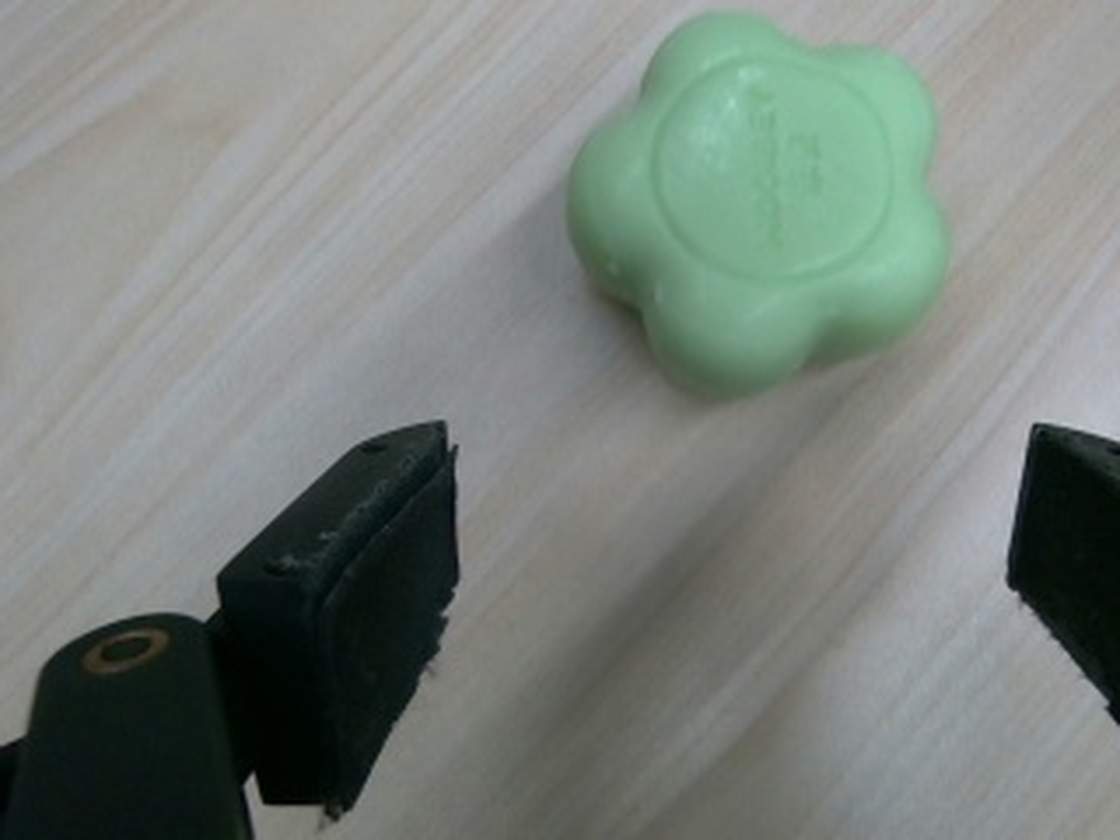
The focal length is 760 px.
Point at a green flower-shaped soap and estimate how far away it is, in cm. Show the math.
Location: (757, 229)
Edge pixels: (573, 219), (921, 183)
Span in the image = √((921 − 573)² + (219 − 183)²) = 350 px
Actual span ≈ 5.7 cm
Depth = focal length × actual span ÷ span in the image = 760 × 5.7 ÷ 350 = 12.4 cm
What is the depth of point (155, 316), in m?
0.152
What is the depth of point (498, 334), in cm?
15.3
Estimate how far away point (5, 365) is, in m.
0.150
